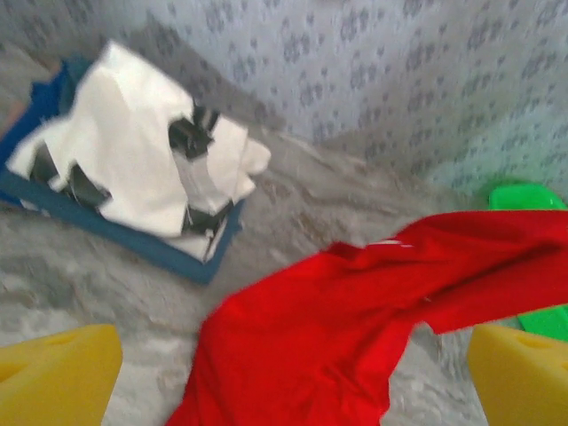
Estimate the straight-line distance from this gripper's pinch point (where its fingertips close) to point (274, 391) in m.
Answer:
0.329

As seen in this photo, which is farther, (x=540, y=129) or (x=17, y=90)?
(x=540, y=129)

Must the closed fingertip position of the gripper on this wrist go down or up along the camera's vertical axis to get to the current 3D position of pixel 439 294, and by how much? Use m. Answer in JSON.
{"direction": "down", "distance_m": 0.045}

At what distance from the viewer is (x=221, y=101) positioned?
0.592 metres

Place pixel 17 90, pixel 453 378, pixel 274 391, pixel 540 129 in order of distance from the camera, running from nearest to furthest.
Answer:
1. pixel 274 391
2. pixel 17 90
3. pixel 453 378
4. pixel 540 129

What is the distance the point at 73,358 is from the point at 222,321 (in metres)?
0.334

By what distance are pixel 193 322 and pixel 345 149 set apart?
436 mm

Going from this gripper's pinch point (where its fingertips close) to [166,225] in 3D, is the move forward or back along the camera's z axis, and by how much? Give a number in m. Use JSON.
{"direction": "forward", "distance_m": 0.279}

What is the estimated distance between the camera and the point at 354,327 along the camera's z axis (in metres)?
0.394

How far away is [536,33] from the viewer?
48.6cm

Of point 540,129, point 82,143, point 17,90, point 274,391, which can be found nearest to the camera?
point 82,143

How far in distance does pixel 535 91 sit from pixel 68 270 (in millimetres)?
729

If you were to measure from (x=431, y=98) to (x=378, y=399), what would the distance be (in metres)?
0.468

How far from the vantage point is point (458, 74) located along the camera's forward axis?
54.2cm

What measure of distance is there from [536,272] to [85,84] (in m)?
0.468

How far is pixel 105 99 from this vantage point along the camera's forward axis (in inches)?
14.99

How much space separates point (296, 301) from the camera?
0.409 metres

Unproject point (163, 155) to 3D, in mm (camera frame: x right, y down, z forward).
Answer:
(-148, -68, 411)

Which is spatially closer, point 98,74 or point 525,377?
point 525,377

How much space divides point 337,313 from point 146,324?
0.218m

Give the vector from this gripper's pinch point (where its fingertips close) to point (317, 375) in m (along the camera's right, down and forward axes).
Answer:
(0.032, 0.151, 0.304)

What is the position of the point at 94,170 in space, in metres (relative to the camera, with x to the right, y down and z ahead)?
(-0.192, -0.042, 0.343)

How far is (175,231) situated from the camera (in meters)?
0.377

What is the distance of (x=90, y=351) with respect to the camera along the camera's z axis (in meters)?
0.082

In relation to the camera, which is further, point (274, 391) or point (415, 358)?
point (415, 358)

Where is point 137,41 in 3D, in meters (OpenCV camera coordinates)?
(-0.220, -0.250, 0.501)

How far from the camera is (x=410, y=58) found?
520 millimetres
